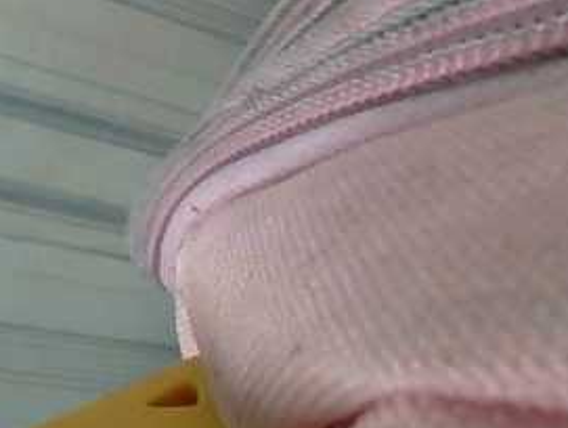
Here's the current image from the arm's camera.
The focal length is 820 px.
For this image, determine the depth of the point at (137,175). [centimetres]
72 centimetres.
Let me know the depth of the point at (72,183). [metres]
0.69 metres.
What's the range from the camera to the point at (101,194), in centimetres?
71 centimetres.
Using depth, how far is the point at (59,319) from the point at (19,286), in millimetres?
48 millimetres.
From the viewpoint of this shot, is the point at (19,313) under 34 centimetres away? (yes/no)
No.
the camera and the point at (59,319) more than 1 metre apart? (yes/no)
No.
